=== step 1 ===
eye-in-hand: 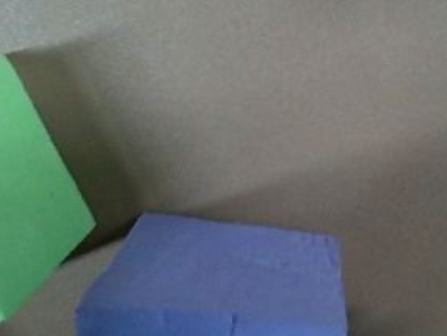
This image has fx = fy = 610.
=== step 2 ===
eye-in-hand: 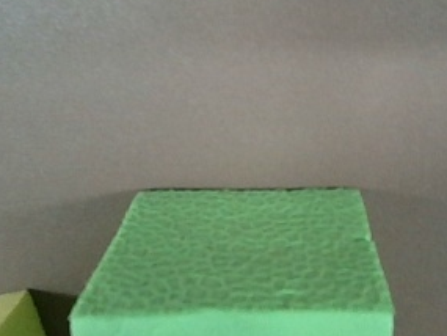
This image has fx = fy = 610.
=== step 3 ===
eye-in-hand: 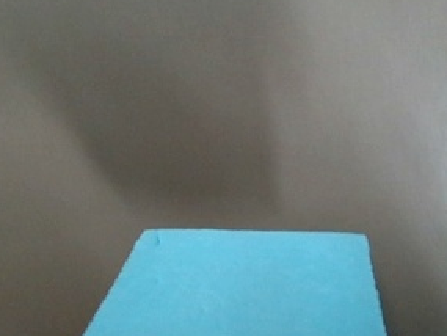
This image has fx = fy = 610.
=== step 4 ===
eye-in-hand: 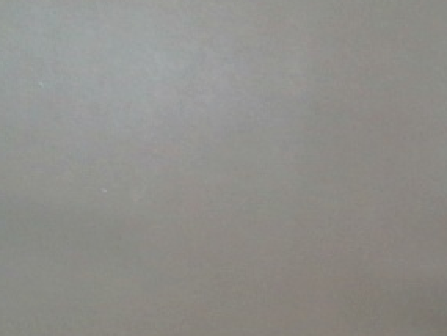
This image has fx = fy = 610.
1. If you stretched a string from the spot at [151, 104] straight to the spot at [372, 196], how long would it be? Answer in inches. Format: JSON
{"value_in": 8.5}
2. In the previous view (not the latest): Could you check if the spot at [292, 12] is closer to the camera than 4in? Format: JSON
{"value": false}
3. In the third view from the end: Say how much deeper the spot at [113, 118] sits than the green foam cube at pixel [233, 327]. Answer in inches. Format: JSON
{"value_in": 2.1}
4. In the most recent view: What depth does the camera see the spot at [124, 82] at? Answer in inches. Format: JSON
{"value_in": 22.4}
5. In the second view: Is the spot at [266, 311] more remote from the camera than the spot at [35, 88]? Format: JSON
{"value": false}
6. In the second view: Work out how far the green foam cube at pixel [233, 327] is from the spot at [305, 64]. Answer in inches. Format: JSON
{"value_in": 2.9}
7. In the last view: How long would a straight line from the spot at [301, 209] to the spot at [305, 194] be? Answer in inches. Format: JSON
{"value_in": 0.6}
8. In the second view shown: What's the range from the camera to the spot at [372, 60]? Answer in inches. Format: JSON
{"value_in": 6.0}
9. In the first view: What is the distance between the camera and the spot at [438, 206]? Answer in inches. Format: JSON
{"value_in": 7.1}
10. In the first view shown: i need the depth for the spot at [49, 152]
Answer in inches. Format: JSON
{"value_in": 7.5}
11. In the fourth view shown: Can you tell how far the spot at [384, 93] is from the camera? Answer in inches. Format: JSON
{"value_in": 20.5}
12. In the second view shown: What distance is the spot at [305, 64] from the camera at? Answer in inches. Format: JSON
{"value_in": 6.1}
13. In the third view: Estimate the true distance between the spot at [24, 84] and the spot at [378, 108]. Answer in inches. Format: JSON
{"value_in": 5.7}
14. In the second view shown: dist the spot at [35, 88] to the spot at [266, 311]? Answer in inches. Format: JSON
{"value_in": 3.6}
